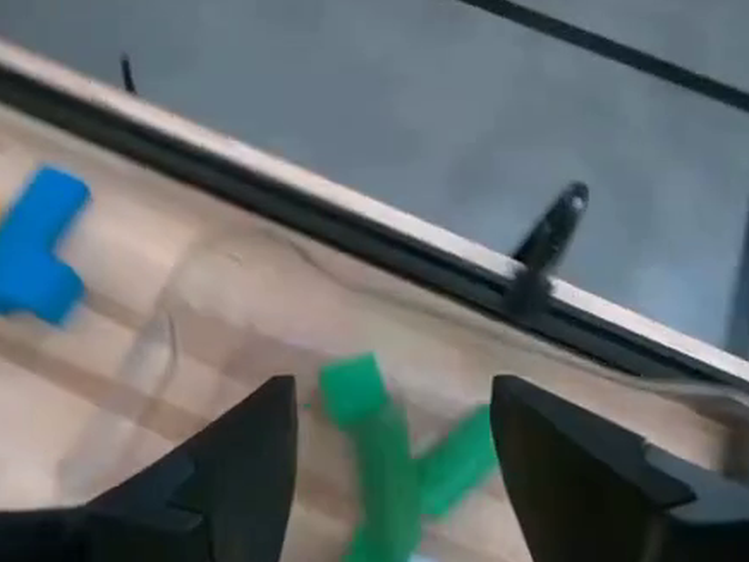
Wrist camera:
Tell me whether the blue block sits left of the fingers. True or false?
True

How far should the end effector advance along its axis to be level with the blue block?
0.184 m

